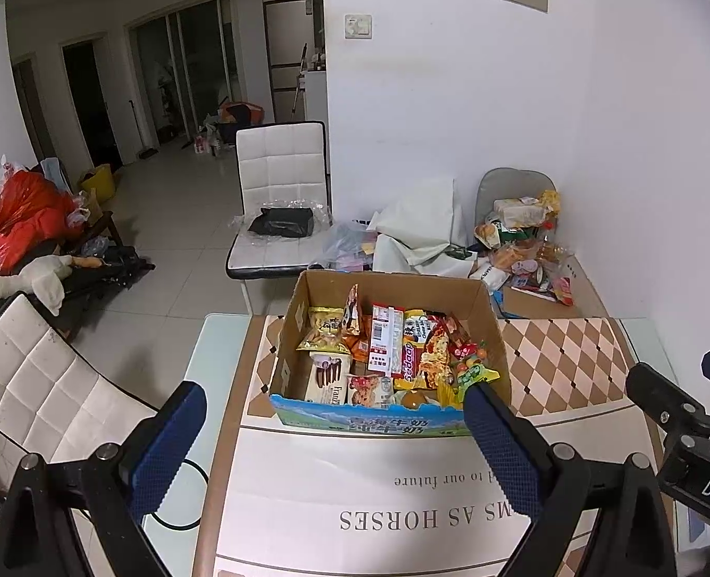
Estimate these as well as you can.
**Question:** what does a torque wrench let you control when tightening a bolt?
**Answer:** How much torque is applied

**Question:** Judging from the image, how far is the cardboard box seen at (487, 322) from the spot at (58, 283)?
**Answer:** 162.4cm

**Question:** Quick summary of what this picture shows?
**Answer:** A robot's view of a home dining area, with black gripper parts in the foreground, a box of packaged snacks on a covered table, and chairs and clutter around the room.

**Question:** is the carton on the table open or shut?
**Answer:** Open at the top

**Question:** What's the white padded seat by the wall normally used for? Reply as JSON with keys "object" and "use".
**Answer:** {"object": "chair", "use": "sitting on"}

